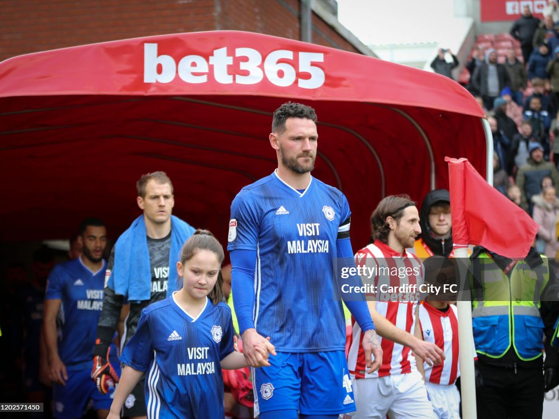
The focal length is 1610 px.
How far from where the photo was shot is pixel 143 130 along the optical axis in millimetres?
18623

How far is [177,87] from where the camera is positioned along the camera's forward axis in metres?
14.0

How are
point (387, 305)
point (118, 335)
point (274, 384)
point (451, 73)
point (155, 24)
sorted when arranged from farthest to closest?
point (451, 73), point (155, 24), point (118, 335), point (387, 305), point (274, 384)

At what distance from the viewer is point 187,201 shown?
82.2 feet

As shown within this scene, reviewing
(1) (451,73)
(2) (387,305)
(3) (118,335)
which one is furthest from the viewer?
(1) (451,73)

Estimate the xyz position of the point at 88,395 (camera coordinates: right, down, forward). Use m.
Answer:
(-2.03, 1.98, 17.08)

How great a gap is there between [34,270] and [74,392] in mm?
5654

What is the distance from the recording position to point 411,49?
6951 centimetres

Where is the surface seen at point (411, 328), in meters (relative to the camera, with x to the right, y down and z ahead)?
(0.99, 0.90, 12.09)

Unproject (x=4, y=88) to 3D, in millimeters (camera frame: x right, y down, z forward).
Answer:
(-2323, -1020, 13559)

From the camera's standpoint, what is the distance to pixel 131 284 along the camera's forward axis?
40.1 feet

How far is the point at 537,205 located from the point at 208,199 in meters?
5.53

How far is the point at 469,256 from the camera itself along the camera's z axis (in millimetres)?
13494

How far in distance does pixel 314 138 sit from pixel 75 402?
26.2ft

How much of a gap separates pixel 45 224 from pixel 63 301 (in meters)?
8.66

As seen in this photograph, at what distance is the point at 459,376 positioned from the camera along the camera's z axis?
14448mm

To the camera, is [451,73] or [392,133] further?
[451,73]

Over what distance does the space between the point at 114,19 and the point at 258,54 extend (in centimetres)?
914

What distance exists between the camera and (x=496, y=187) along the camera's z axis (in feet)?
93.0

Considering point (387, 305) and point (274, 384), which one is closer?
point (274, 384)

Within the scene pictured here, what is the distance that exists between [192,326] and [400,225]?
250 centimetres

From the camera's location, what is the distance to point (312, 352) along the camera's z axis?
9.35 m

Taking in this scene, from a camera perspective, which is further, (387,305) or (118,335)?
(118,335)
